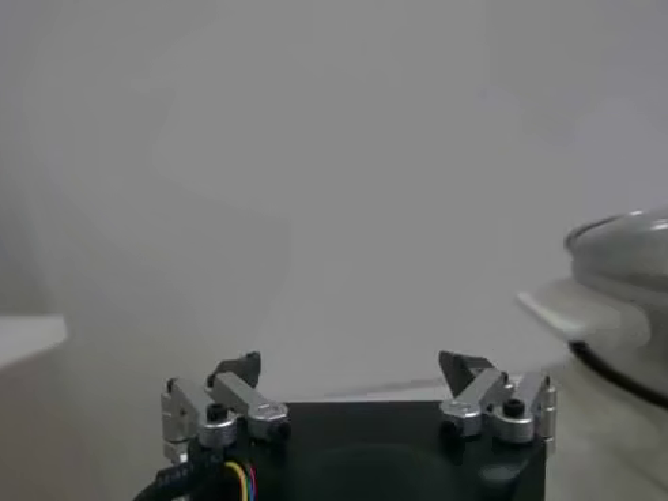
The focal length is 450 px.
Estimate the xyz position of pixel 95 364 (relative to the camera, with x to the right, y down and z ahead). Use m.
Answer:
(-0.355, 0.169, 0.654)

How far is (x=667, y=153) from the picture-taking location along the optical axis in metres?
0.548

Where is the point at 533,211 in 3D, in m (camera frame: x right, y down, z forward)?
(0.255, -0.049, 0.573)

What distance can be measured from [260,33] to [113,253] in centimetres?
35.8

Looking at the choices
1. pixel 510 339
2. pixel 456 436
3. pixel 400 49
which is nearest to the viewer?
pixel 456 436

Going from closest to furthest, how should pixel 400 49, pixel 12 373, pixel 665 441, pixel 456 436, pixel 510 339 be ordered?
pixel 456 436 → pixel 665 441 → pixel 400 49 → pixel 510 339 → pixel 12 373

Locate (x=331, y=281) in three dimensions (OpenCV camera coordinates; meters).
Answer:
(-0.004, 0.042, 0.607)

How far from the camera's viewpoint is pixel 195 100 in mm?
580

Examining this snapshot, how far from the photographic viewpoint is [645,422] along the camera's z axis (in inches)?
9.70

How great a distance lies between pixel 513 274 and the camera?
58.8cm

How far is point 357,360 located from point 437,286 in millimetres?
150

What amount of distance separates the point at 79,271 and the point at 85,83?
0.258 meters

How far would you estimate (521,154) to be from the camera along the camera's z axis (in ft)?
1.843

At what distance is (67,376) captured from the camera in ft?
2.171

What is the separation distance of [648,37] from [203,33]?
21.20 inches

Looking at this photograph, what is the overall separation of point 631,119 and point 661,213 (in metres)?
0.215

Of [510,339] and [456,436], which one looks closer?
[456,436]

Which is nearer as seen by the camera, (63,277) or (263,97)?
(263,97)

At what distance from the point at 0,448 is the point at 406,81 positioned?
822mm

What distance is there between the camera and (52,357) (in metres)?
0.659

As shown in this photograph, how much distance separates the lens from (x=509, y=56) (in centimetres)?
54.4

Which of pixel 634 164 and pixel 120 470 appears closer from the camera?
pixel 634 164

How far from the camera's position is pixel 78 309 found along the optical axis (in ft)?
2.105
